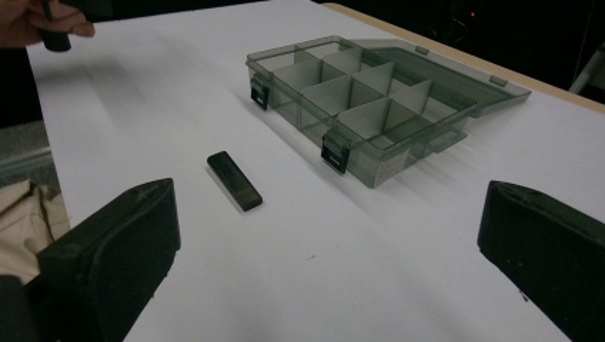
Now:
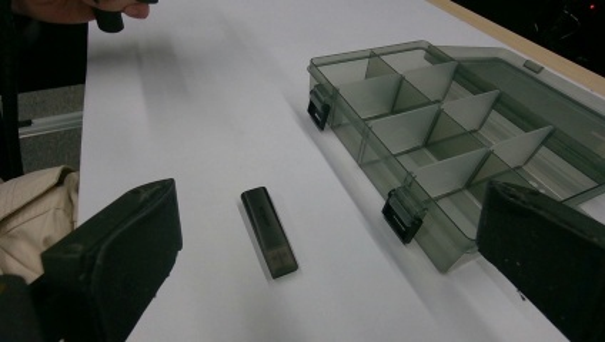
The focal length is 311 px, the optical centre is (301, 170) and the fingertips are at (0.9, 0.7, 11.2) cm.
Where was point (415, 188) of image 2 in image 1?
[340, 128]
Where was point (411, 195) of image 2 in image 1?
[338, 134]
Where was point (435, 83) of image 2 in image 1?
[348, 63]
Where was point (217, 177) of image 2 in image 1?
[183, 153]
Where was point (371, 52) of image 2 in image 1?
[295, 46]
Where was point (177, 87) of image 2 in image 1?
[132, 93]
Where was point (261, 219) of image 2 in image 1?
[227, 173]
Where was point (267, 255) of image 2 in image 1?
[236, 196]
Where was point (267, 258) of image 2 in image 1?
[237, 198]
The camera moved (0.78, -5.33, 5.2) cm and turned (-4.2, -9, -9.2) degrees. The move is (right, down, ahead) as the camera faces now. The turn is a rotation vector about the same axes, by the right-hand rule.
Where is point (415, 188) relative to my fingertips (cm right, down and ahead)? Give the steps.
In image 1: (340, 128)
Lens distortion: small
Without the rotation = (340, 128) rotated by (4.2, 9, 9.2) degrees = (400, 114)
Shift in y = 114 − 188 = -74 px
Pixels from centre = 114 − 170 = -56 px
Depth = (focal length × move down − pixels from centre × move ahead) ÷ shift = (311 × (-5.33) − (-56) × 5.2) ÷ (-74) = (-1657.63 − (-291.2)) ÷ (-74) = -1366.43 ÷ (-74) = 18.5 cm
Right of the camera = (x − centre x) × depth ÷ focal length = (415 − 301) × 18.5 ÷ 311 = 6.8 cm
Down from the camera = (y − centre y) × depth ÷ focal length = (188 − 170) × 18.5 ÷ 311 = 1.1 cm
Offset = (right, down, depth) − fingertips = (6.8, 1.1, 18.5) − (0.9, 0.7, 11.2) = (5.9, 0.4, 7.3) cm
If I closed now, would that point be between the fingertips? no
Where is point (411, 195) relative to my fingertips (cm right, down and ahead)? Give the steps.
In image 1: (338, 134)
Lens distortion: small
Without the rotation = (338, 134) rotated by (4.2, 9, 9.2) degrees = (397, 120)
Shift in y = 120 − 195 = -75 px
Pixels from centre = 120 − 170 = -50 px
Depth = (focal length × move down − pixels from centre × move ahead) ÷ shift = (311 × (-5.33) − (-50) × 5.2) ÷ (-75) = (-1657.63 − (-260)) ÷ (-75) = -1397.63 ÷ (-75) = 18.6 cm
Right of the camera = (x − centre x) × depth ÷ focal length = (411 − 301) × 18.6 ÷ 311 = 6.6 cm
Down from the camera = (y − centre y) × depth ÷ focal length = (195 − 170) × 18.6 ÷ 311 = 1.5 cm
Offset = (right, down, depth) − fingertips = (6.6, 1.5, 18.6) − (0.9, 0.7, 11.2) = (5.7, 0.8, 7.4) cm
If I closed now, would that point be between the fingertips? no
